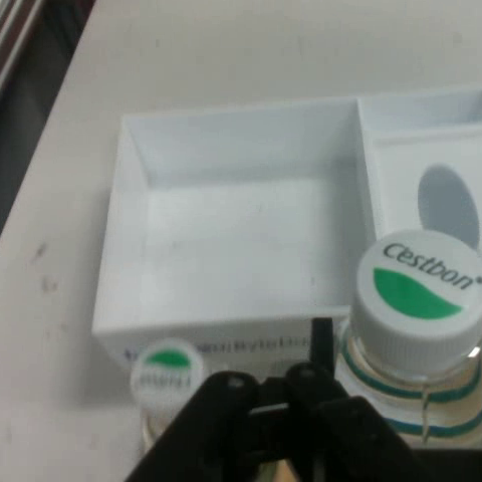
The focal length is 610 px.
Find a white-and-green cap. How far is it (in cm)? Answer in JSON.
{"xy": [422, 300], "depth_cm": 14.9}
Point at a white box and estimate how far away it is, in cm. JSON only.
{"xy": [247, 211], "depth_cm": 53.6}
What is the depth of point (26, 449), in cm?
43.7
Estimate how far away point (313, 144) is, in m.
0.537
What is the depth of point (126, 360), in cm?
43.5
